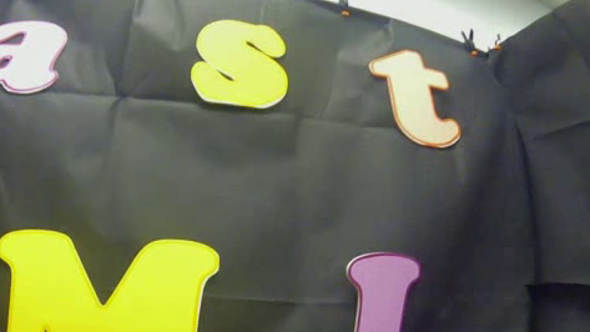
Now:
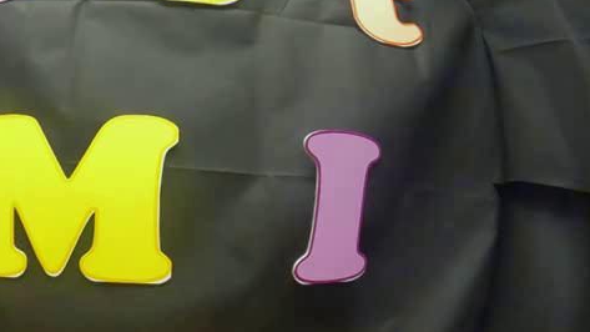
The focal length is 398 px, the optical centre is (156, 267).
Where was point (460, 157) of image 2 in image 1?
[495, 262]
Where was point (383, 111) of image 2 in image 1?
[422, 223]
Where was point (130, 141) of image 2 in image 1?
[169, 270]
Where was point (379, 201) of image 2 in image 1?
[415, 318]
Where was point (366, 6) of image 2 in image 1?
[405, 103]
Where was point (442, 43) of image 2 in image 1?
[478, 136]
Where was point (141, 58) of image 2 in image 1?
[181, 170]
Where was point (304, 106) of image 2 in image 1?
[346, 225]
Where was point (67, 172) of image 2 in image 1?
[102, 299]
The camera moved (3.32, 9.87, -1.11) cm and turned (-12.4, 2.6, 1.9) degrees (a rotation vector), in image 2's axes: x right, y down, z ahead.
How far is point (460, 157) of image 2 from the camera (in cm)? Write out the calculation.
Same point in image 1: (495, 262)
Lens distortion: too large to triangulate
Estimated depth: about 65.3 cm
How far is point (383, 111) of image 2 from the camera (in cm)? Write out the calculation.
Same point in image 1: (422, 223)
Lens distortion: too large to triangulate
Estimated depth: about 65.8 cm
